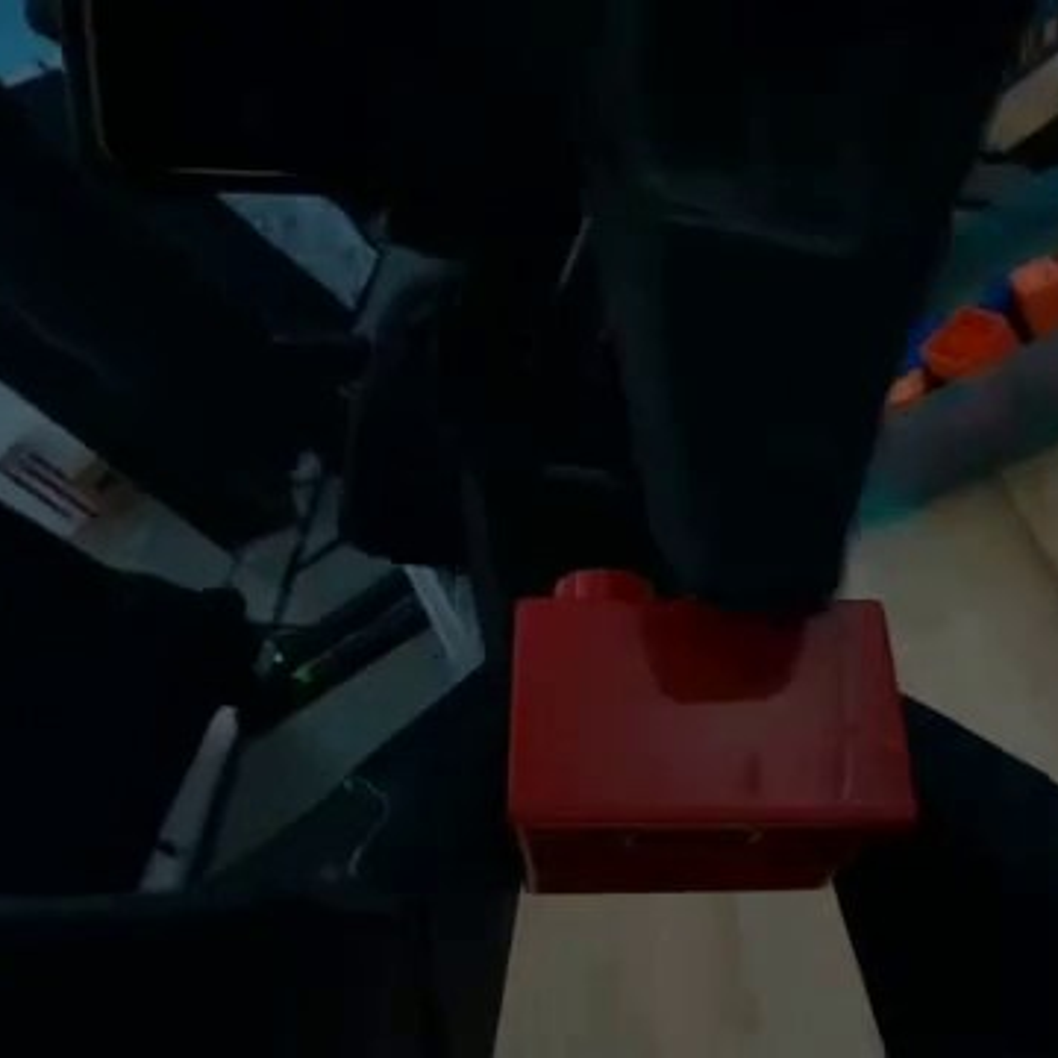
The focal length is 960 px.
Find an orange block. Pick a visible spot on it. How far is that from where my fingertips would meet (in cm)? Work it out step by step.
Where the fingertips would meet: pixel (680, 697), depth ≈ 10.9 cm
Orange block: pixel (974, 339), depth ≈ 46.0 cm
Ahead = object depth − fingertip depth = 46.0 − 10.9 = 35.1 cm
Right of the fingertips ≈ 17.6 cm
Down from the fingertips ≈ -11.3 cm
Total distance = √(ahead² + right² + down²) = √(35.1² + 17.6² + (-11.3)²) = 40.9 cm
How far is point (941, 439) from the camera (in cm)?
45.9
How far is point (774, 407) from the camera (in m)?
0.081
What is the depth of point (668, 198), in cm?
8.3
